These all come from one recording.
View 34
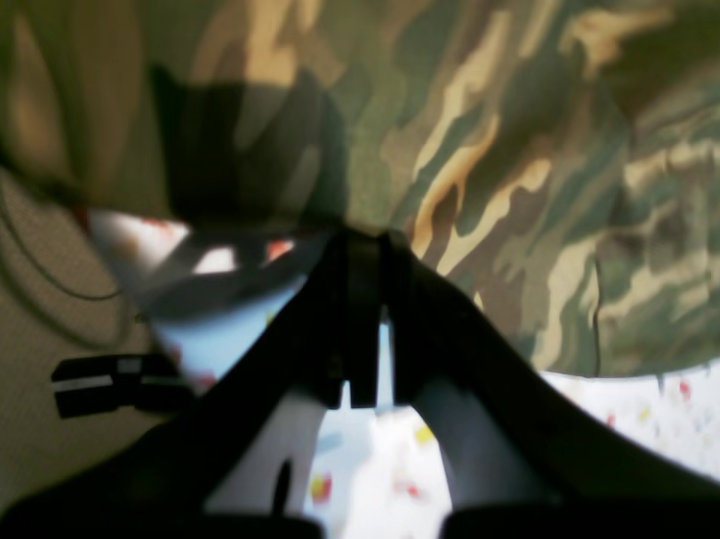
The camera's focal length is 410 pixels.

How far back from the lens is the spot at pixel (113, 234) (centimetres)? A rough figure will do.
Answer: 10
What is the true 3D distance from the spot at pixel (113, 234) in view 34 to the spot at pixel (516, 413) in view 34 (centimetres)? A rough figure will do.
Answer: 10
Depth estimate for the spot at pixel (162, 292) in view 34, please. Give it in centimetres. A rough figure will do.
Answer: 11
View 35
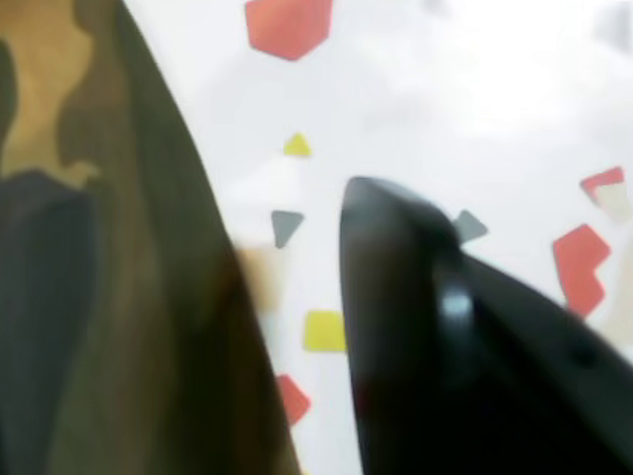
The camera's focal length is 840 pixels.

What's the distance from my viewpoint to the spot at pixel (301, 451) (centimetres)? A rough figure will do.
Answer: 14
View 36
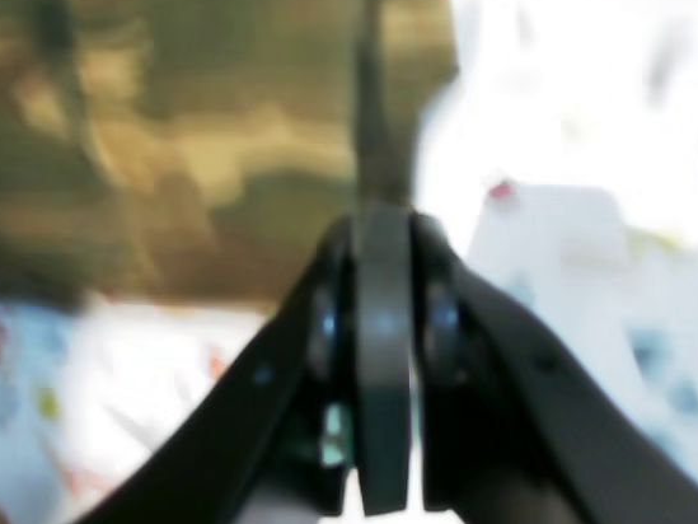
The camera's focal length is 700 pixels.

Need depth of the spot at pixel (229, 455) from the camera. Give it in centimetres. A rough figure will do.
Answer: 7
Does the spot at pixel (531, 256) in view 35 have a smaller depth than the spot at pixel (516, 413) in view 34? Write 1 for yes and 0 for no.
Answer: 0
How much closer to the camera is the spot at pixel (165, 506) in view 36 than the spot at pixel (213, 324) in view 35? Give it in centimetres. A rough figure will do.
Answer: 7
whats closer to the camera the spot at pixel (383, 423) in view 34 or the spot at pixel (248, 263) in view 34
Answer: spot at pixel (248, 263) in view 34
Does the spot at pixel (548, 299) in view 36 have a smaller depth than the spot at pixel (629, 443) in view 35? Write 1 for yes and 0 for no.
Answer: 0
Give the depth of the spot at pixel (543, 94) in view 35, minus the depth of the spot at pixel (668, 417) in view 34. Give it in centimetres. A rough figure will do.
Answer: -9
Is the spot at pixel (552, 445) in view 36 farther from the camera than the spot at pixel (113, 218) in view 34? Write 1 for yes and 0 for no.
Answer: 0
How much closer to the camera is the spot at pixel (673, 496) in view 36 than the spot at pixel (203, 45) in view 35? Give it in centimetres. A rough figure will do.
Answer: 7
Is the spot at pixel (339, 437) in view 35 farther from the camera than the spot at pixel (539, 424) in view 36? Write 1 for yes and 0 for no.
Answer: 1
